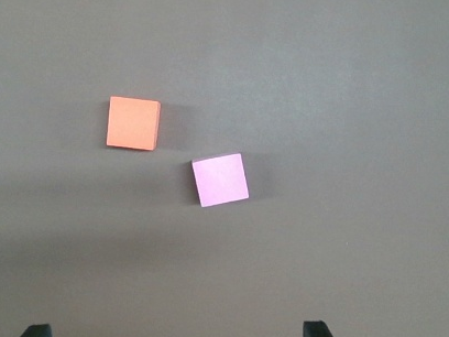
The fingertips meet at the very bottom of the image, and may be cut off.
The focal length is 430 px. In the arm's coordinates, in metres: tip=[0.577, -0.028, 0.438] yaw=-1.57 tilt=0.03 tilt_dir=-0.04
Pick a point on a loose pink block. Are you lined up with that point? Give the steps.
Loose pink block: at (220, 181)
Where the gripper would land: (196, 188)
Error right in the picture ≈ 0.031 m
Error up in the picture ≈ 0.017 m
Picture right, in the arm's axes = (cos(yaw), sin(yaw)) = (cos(-1.57), sin(-1.57)) = (0.001, -1.000)
Picture up, in the arm's axes = (-sin(yaw), cos(yaw)) = (1.000, 0.001)
Move = error right × picture right + error up × picture up = 0.031 × (0.001, -1.000) + 0.017 × (1.000, 0.001) = (0.017, -0.031) m
Goal = tip + move = (0.577, -0.028) + (0.017, -0.031) = (0.594, -0.059) m
Distance to move = √(0.017² + (-0.031)²) = 0.035 m
Lined up (within 0.02 m)? 0.035 ≥ 0.02, so no
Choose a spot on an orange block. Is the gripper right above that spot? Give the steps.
Orange block: at (133, 122)
Where the gripper would land: (196, 188)
Error right in the picture ≈ -0.077 m
Error up in the picture ≈ 0.091 m
Picture right, in the arm's axes = (cos(yaw), sin(yaw)) = (cos(-1.57), sin(-1.57)) = (0.001, -1.000)
Picture up, in the arm's axes = (-sin(yaw), cos(yaw)) = (1.000, 0.001)
Move = error right × picture right + error up × picture up = -0.077 × (0.001, -1.000) + 0.091 × (1.000, 0.001) = (0.091, 0.077) m
Goal = tip + move = (0.577, -0.028) + (0.091, 0.077) = (0.668, 0.049) m
Distance to move = √(0.091² + 0.077²) = 0.119 m
Lined up (within 0.02 m)? 0.119 ≥ 0.02, so no
